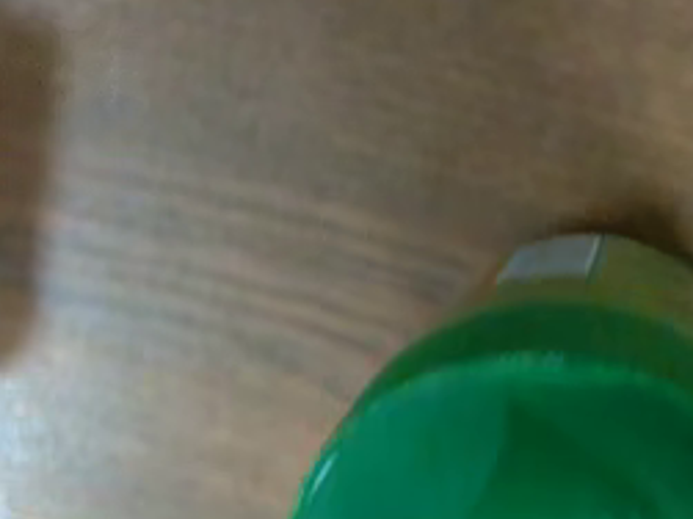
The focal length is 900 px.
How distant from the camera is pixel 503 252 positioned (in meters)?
0.18

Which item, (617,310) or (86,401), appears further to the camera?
(86,401)

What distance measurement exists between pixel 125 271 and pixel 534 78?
3.91 inches

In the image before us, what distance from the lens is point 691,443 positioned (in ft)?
0.29

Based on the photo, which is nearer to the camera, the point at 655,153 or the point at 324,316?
the point at 655,153

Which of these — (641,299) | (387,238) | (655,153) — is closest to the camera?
(641,299)

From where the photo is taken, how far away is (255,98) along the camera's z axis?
19.2cm

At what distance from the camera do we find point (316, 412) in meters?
0.20

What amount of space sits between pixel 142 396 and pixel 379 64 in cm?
9.3

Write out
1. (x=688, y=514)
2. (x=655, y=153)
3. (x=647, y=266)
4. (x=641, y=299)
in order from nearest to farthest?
(x=688, y=514) < (x=641, y=299) < (x=647, y=266) < (x=655, y=153)

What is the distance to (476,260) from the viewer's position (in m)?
0.18

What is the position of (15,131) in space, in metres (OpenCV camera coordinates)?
(-0.070, -0.027, 0.211)

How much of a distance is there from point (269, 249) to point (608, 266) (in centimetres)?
8.2

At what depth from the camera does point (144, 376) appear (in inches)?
8.37

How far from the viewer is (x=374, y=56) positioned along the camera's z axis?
18.3 cm

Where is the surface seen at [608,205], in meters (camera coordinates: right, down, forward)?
(0.052, -0.011, 0.173)

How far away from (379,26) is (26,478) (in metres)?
0.14

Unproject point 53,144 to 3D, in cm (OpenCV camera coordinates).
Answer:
(-6.2, -2.4, 20.8)

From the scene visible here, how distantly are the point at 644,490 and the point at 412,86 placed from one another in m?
0.11

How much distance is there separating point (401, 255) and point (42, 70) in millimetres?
86

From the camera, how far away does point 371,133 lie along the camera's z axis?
0.609ft

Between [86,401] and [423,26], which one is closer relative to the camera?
[423,26]

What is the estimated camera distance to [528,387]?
95 mm
